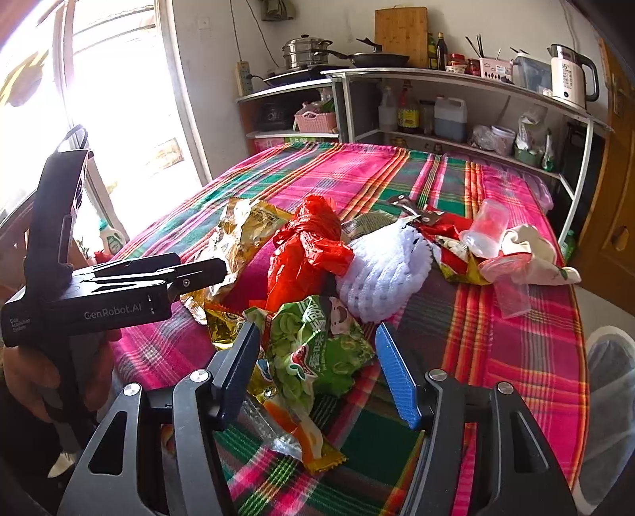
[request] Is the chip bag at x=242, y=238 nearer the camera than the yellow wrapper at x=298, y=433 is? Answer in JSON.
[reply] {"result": false}
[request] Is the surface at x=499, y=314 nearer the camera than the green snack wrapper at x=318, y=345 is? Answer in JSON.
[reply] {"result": false}
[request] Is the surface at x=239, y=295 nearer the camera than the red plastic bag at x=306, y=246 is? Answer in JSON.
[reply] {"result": false}
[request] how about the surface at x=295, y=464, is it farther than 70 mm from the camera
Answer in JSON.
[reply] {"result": true}
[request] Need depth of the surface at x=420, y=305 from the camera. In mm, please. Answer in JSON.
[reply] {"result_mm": 169}
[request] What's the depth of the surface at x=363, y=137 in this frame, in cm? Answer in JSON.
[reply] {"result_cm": 101.9}
